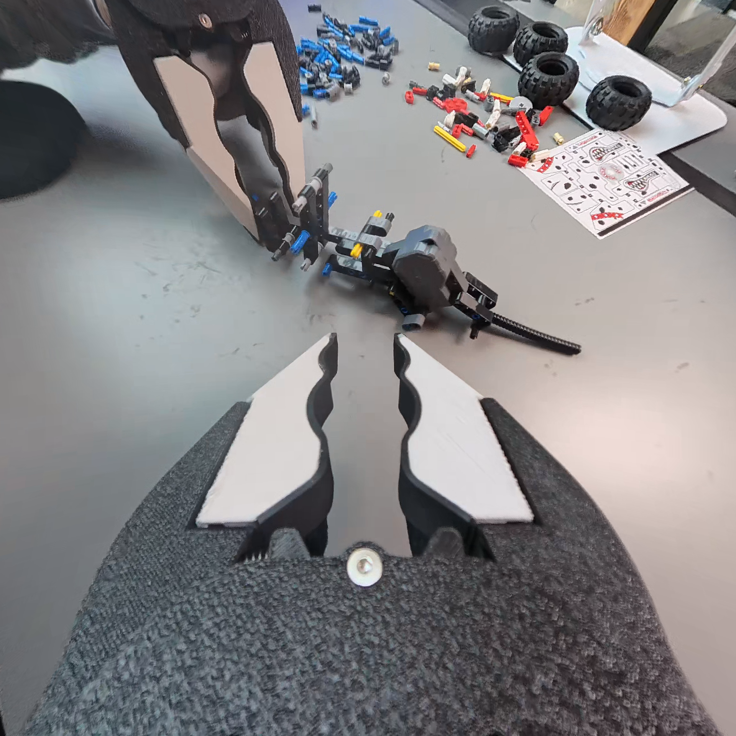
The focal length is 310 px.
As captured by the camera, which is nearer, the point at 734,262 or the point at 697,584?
the point at 697,584

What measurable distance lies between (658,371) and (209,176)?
328 mm

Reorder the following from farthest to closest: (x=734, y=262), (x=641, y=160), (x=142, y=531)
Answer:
(x=641, y=160)
(x=734, y=262)
(x=142, y=531)

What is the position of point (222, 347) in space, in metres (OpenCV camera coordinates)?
(-0.094, -0.013, 0.199)

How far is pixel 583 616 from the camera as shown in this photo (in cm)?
4.9

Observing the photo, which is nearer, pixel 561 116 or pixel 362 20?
pixel 561 116

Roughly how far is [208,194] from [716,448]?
0.398 m

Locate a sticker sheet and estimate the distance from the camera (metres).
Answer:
(605, 179), 0.289 metres

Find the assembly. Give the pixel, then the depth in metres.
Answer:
[358,247], 0.193 metres

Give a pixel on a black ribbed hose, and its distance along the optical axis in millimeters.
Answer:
(533,332), 207 millimeters

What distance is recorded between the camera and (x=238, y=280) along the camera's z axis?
22.0 cm

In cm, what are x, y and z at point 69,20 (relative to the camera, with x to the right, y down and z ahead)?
(-19.5, -22.7, 20.2)

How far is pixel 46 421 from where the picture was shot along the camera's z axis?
17.4 centimetres

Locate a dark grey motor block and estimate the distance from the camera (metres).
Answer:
[422,263], 0.173 metres

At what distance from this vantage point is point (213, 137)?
0.632ft

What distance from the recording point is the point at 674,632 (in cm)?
15.2

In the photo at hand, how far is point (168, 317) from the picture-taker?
20.5 cm

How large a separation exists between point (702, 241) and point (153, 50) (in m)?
0.420

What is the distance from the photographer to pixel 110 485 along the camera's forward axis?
0.536ft

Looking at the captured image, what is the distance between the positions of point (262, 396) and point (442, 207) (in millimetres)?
241

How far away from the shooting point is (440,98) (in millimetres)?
317
